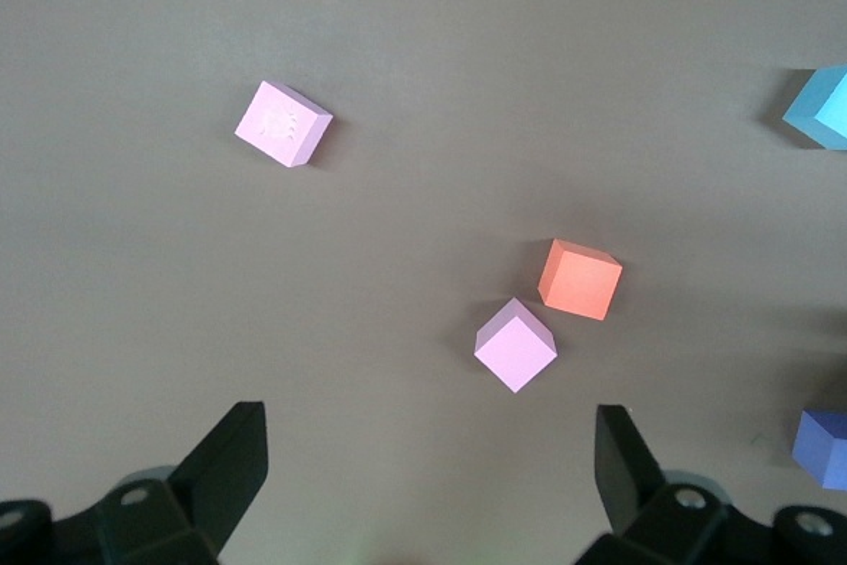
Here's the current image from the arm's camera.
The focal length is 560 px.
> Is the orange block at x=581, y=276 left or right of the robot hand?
Right
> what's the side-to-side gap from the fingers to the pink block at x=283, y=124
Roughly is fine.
Left: 17 centimeters
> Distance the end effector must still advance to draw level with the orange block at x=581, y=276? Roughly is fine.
39 centimeters
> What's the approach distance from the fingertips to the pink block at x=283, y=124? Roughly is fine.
39 centimeters
